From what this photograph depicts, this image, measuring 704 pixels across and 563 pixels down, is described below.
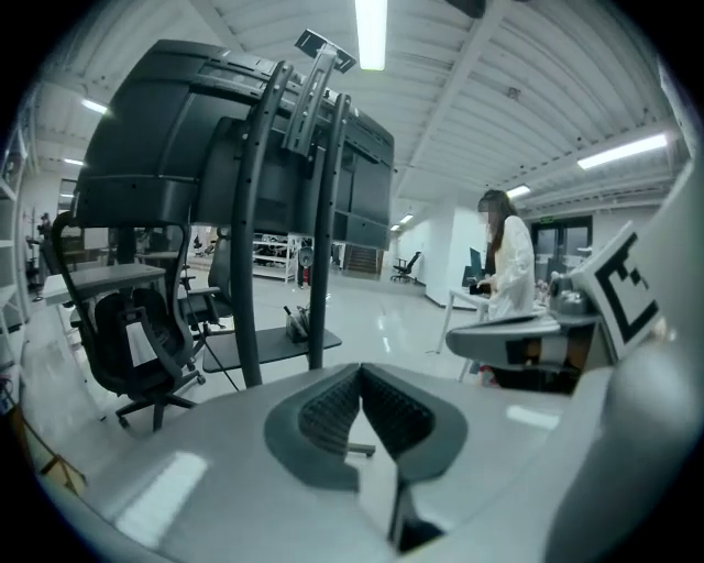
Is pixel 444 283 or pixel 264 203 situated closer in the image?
pixel 264 203

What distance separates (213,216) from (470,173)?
3.61 m

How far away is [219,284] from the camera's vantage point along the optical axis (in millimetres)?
1153

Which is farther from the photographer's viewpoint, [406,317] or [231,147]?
[406,317]

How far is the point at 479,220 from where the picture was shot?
117.86 inches

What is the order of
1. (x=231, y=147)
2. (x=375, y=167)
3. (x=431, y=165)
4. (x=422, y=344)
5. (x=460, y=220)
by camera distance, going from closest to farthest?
(x=231, y=147) < (x=375, y=167) < (x=422, y=344) < (x=431, y=165) < (x=460, y=220)

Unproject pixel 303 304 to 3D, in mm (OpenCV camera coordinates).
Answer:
(-854, 372, 2640)

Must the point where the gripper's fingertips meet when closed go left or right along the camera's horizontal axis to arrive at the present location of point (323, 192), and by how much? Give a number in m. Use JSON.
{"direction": "left", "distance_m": 0.093}

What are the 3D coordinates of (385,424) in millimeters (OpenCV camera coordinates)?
(17, 81, 76)

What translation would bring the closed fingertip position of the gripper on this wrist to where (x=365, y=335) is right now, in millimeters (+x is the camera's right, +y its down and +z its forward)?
(116, 589, 1785)

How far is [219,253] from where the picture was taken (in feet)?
3.94

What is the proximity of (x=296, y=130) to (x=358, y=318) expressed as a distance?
223.9cm

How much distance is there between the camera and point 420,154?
2051mm

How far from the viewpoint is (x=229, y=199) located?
32.5 cm

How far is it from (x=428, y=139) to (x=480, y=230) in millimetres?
2326

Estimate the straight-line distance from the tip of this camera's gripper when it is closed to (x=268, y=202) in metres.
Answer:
0.45

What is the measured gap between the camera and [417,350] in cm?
166.1

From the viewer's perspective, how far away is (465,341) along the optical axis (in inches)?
5.07

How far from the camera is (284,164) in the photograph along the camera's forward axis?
1.299 feet

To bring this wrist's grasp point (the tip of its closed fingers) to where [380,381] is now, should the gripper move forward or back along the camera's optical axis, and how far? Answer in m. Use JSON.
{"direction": "back", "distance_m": 0.026}

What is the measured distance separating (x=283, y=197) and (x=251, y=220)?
152 millimetres

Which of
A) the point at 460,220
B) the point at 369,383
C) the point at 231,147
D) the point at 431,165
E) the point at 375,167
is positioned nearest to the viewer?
the point at 369,383

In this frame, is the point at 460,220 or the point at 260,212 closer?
the point at 260,212

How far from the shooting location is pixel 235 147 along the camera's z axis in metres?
0.30

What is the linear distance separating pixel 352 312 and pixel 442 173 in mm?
3012

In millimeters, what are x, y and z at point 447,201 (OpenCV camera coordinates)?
(2049, -1781, 3232)

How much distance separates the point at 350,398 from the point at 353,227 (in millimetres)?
588
